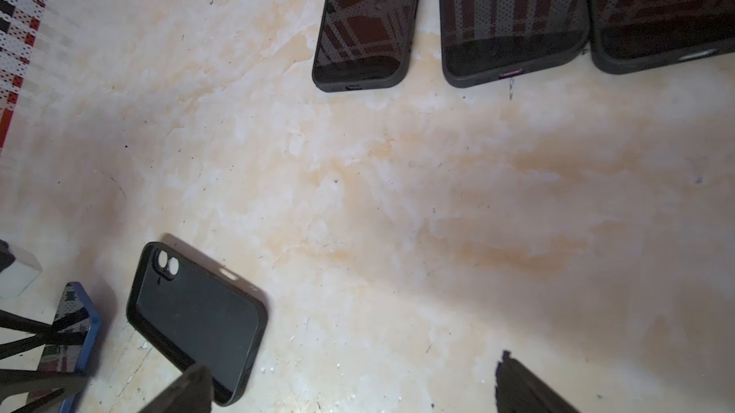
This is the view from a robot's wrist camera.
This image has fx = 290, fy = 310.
(1) Is it more than 13 centimetres in a straight line from the gripper's fingertips to the black phone case seen at column 175, row 293?
(A) No
(B) Yes
Solution: B
(2) Quick one: in the image, is the slim phone seen at column 671, row 14 down or up from the black phone case seen at column 175, row 293?
(A) up
(B) down
Solution: A
(3) Would a person carrying the black phone case seen at column 175, row 293 over to the slim phone seen at column 671, row 14 have to move it toward the right or the left side of the photo?
(A) right
(B) left
Solution: A
